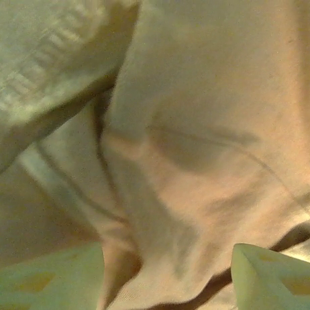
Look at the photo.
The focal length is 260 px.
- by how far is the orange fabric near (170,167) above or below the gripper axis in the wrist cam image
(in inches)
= 0.8 up
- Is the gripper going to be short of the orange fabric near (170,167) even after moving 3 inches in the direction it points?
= No
